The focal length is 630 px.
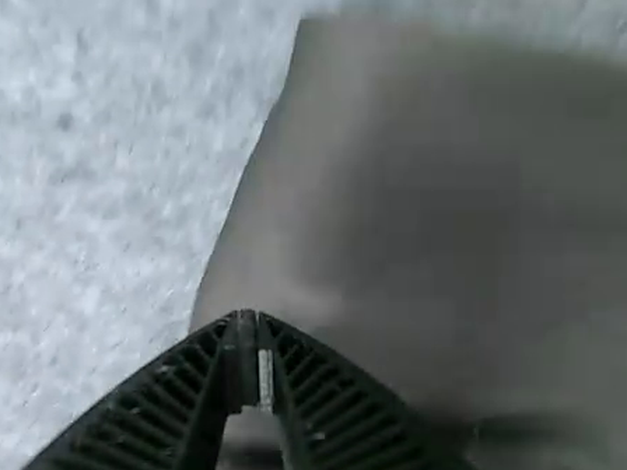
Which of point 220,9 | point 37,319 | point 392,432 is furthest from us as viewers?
point 37,319

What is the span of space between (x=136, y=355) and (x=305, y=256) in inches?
2.63

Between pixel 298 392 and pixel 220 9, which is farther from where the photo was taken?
pixel 220 9

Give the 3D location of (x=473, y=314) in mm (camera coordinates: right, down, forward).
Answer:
(42, 21, 169)

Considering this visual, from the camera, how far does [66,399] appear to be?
19.3 centimetres

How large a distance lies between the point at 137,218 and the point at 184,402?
75 millimetres

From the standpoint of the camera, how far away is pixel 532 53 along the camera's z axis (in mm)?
143

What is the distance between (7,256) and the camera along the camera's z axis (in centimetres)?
17.1

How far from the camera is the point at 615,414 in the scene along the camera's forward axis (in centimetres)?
18.9

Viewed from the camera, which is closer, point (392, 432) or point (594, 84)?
point (392, 432)

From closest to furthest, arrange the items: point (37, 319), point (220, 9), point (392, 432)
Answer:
point (392, 432)
point (220, 9)
point (37, 319)

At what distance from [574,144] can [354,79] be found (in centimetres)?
5.4

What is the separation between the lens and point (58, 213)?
0.543ft

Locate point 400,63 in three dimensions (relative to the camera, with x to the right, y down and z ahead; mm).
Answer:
(19, -37, 140)

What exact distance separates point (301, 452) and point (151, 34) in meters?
0.103

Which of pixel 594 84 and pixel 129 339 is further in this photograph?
pixel 129 339

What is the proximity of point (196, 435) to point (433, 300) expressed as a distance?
0.084 m

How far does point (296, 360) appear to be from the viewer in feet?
0.374

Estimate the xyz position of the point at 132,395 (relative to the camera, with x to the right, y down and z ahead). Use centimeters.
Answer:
(-2.9, 2.6, 10.1)

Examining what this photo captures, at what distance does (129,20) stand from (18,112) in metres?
0.037

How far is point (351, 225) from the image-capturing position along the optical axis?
6.10 inches

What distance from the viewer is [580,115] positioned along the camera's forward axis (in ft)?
0.484

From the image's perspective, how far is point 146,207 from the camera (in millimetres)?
166
